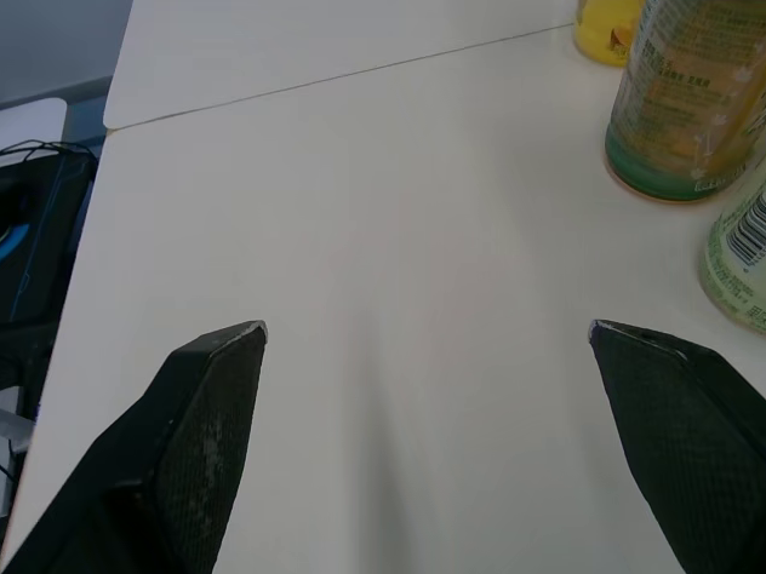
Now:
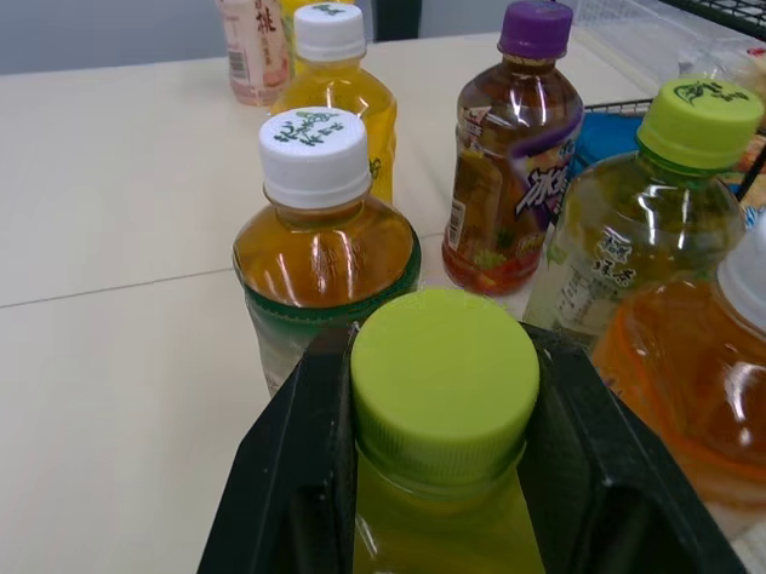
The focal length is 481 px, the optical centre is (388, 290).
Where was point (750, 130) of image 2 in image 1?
out of view
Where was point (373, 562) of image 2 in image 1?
out of view
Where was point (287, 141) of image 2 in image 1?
out of view
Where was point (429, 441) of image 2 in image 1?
out of view
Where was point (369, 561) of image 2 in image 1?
out of view
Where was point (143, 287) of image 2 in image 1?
[416, 68]
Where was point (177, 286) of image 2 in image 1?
[450, 64]
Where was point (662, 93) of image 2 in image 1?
out of view
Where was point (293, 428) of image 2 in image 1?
on the gripper
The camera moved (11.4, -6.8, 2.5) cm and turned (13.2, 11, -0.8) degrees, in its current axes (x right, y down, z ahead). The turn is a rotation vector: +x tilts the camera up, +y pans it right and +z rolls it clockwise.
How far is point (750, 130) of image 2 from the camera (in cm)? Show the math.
Match in image 1: out of view, so can't triangulate
Depth ≈ 13.8 cm
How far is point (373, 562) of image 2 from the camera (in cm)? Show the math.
Match in image 1: out of view, so can't triangulate
Depth ≈ 8.7 cm
